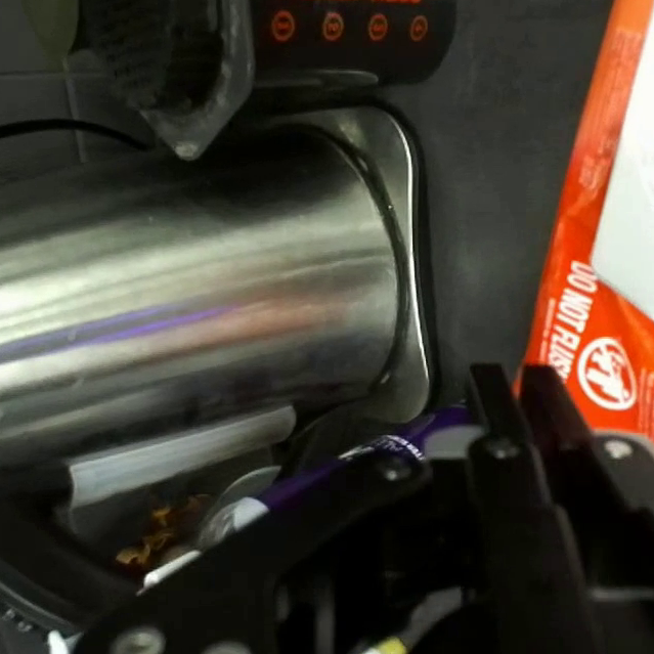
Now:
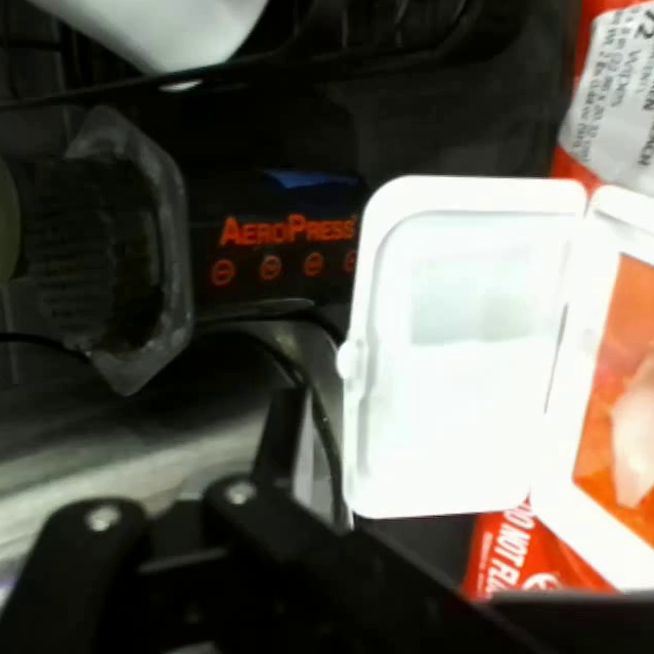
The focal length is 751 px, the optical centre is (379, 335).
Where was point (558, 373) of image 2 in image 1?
[639, 109]
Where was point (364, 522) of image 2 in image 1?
[429, 317]
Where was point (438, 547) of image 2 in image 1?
[502, 332]
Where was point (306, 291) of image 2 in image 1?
[370, 64]
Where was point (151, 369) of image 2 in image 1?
[214, 127]
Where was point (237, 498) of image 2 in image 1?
on the gripper
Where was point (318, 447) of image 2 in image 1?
[383, 234]
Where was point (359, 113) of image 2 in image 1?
out of view
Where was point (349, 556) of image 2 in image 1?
on the gripper
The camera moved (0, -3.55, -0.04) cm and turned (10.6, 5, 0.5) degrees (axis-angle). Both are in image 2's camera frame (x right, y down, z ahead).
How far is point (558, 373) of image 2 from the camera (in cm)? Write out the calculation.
In image 1: (639, 109)
Lens distortion: small
With the camera's turn undone = (639, 109) rotated by (-10.6, -5, -0.5) degrees = (558, 256)
Disparity in y = 256 - 373 = -117 px
Pixels from centre = 256 - 335 = -79 px
Depth = (focal length * move down - pixels from centre * move ahead) / disparity = (751 * (-3.55) - (-79) * (-0.04)) / (-117) = (-2666.05 - 3.16) / (-117) = -2669.21 / (-117) = 22.8 cm
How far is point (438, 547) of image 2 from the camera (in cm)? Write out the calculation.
In image 1: (502, 332)
Lens distortion: small
With the camera's turn undone = (502, 332) rotated by (-10.6, -5, -0.5) degrees = (437, 471)
Disparity in y = 471 - 547 = -76 px
Pixels from centre = 471 - 335 = 136 px
Depth = (focal length * move down - pixels from centre * move ahead) / disparity = (751 * (-3.55) - 136 * (-0.04)) / (-76) = (-2666.05 - (-5.44)) / (-76) = -2660.61 / (-76) = 35.0 cm
